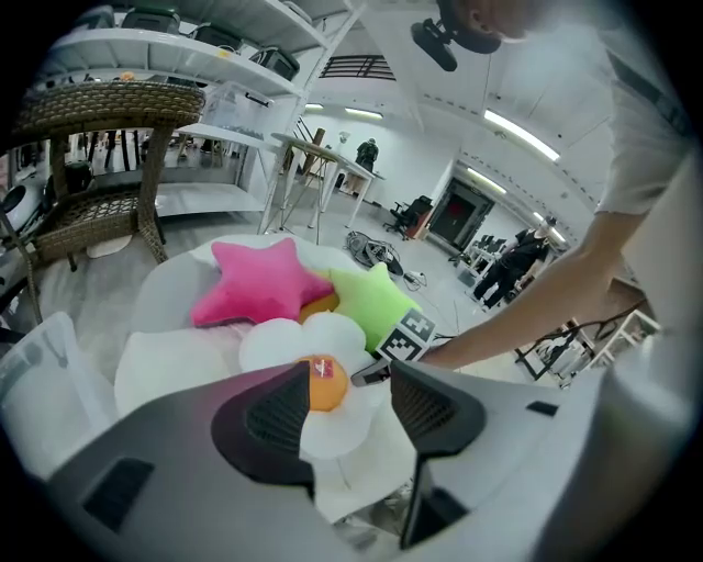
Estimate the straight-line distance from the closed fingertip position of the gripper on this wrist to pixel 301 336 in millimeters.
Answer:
259

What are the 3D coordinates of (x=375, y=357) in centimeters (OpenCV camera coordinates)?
(6.4, 19.7, 39.3)

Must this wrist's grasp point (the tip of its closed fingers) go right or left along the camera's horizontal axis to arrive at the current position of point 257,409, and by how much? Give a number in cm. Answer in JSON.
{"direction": "left", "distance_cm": 4.7}

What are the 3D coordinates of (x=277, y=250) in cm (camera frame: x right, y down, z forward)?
(-21.3, -8.5, 46.1)

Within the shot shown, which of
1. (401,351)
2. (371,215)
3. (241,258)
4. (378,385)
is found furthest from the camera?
(371,215)

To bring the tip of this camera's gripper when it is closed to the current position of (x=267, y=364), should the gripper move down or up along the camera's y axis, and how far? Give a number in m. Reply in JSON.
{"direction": "down", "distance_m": 0.105}

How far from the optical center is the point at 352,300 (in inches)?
18.16

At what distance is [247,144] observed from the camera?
0.75m

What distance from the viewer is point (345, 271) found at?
0.56 meters

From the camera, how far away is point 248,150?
45.59 inches

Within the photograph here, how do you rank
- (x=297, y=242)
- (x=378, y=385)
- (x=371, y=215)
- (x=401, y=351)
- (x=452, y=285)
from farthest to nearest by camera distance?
(x=371, y=215)
(x=452, y=285)
(x=297, y=242)
(x=378, y=385)
(x=401, y=351)

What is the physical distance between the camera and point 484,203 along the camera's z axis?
4.69 metres

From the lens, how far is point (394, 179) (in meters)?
3.96

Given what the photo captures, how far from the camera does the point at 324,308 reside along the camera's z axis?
19.92 inches

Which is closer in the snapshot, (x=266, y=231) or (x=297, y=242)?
(x=297, y=242)

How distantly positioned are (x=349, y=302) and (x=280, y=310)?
0.18 metres

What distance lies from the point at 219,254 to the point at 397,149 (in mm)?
5038

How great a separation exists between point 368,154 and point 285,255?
14.025ft

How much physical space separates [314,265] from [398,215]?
3.28 m

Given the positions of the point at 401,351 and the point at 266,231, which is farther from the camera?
the point at 266,231

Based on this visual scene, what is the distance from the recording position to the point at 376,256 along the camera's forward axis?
143.9 cm

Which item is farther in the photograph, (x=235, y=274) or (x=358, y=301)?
(x=358, y=301)

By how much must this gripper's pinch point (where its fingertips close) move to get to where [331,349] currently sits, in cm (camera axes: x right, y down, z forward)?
(-4.9, 10.0, 23.4)

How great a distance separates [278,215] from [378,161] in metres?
3.88

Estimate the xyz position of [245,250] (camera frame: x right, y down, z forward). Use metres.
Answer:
(-0.282, -0.078, 0.403)

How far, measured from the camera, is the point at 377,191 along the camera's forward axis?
4264mm

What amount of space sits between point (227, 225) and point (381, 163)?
4.45 meters
